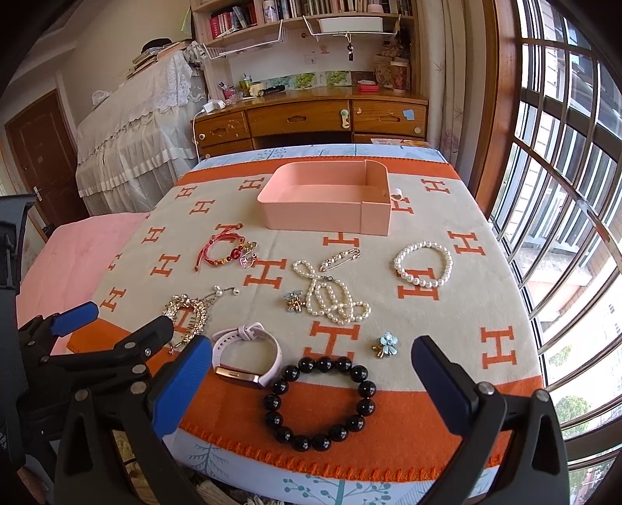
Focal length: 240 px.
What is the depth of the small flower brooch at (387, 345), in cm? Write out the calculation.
Real size ≈ 2.3 cm
Opposite edges: (376, 355), (397, 338)
Size in pixels = √((397 − 376)² + (355 − 338)²) = 27 px
Distance from the camera = focal length × real size / size in pixels = 240 × 2.3 / 27 = 20.4 cm
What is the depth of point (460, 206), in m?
0.328
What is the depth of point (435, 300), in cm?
22.7
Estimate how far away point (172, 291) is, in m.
0.280
